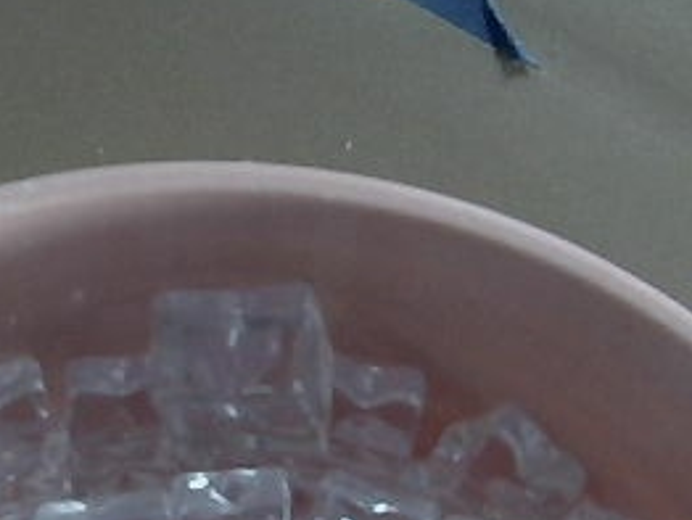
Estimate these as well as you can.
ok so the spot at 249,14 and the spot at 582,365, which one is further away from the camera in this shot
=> The spot at 249,14
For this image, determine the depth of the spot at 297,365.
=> 18.5cm
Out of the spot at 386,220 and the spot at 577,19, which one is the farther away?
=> The spot at 577,19
